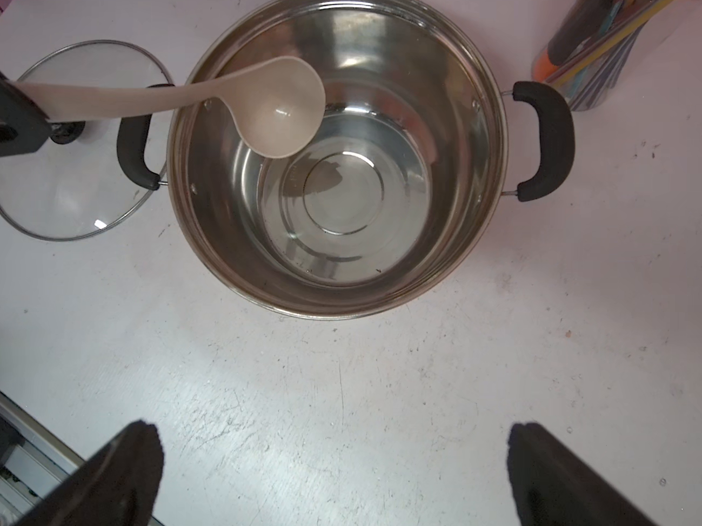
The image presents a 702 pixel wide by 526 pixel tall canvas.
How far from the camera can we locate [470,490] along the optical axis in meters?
0.340

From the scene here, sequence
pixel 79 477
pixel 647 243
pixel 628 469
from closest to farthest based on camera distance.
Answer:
pixel 79 477 → pixel 628 469 → pixel 647 243

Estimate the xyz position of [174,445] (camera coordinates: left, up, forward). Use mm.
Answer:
(175, -167, 365)

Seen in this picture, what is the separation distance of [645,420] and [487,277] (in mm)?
175

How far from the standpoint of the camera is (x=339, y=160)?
40.0 centimetres

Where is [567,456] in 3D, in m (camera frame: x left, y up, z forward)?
(-0.048, -0.040, 0.086)

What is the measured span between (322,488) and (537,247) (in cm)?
29.9

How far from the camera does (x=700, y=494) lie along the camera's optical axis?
328 millimetres

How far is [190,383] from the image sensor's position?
0.374m

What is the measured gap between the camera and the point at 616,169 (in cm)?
37.5

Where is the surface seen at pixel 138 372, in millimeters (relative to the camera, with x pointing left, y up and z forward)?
(222, -106, 379)

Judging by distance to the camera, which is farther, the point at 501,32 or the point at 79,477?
the point at 501,32

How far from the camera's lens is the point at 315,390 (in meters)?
0.363

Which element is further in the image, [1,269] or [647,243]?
[1,269]

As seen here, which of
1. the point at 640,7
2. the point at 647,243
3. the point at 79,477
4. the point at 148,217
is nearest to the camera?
the point at 79,477

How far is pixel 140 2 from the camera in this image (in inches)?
17.75

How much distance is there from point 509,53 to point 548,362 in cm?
31.5

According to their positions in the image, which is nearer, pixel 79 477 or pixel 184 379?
pixel 79 477

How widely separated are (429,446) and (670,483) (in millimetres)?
202

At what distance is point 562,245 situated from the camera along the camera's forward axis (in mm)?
367

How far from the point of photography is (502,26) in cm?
41.4

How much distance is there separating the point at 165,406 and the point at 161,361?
42 mm

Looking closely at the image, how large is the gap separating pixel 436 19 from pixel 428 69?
1.62 inches
